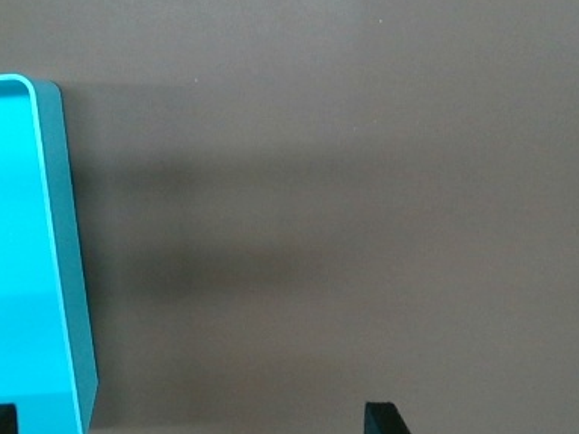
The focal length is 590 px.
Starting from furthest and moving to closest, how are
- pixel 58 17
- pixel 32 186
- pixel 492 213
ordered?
1. pixel 492 213
2. pixel 32 186
3. pixel 58 17

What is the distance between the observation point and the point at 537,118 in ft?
1.786

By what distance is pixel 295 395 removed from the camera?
59.5cm

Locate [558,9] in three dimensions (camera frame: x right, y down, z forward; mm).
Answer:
(230, -179, 520)

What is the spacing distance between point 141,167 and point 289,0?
0.632 feet

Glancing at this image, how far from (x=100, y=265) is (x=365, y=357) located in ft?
0.891

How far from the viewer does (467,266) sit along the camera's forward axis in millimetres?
577

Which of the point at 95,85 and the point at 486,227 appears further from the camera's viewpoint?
the point at 486,227

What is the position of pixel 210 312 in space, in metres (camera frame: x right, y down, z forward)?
(-0.076, 0.091, 0.559)

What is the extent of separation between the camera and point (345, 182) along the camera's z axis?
53.9 centimetres

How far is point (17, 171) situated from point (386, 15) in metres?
0.351

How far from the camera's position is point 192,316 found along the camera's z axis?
1.833 feet

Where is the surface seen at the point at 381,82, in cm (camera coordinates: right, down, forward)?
(8.0, -11.8, 51.8)

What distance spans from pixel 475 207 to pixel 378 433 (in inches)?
17.85

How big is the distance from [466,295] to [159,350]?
0.300 metres

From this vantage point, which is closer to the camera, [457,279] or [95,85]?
[95,85]

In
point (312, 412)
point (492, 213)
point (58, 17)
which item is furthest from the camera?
point (312, 412)

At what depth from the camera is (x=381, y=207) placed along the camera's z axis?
0.550m

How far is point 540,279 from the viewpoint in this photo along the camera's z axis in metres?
0.590

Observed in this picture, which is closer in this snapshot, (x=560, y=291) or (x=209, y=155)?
(x=209, y=155)

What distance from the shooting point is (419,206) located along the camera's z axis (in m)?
0.554

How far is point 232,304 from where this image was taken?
560 millimetres

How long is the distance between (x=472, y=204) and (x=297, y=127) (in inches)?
7.07
